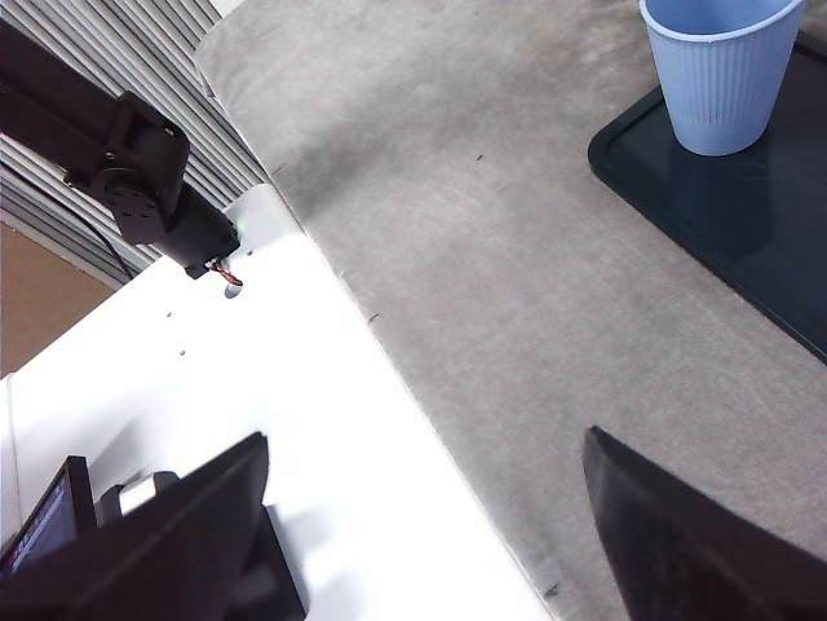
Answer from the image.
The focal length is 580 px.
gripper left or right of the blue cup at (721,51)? left
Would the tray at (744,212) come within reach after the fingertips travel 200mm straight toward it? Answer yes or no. no
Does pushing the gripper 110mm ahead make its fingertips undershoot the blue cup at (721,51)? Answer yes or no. yes
